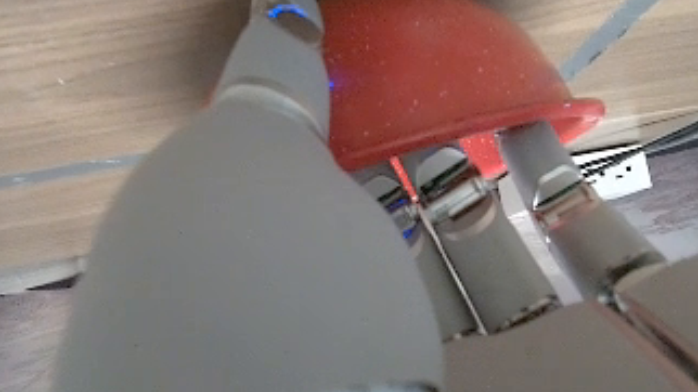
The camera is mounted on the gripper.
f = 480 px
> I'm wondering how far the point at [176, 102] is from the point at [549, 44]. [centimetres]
17.6 centimetres.
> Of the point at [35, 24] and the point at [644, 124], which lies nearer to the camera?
The point at [35, 24].
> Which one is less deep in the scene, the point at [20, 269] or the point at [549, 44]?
The point at [549, 44].
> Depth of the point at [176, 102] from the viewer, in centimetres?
22.0 centimetres.
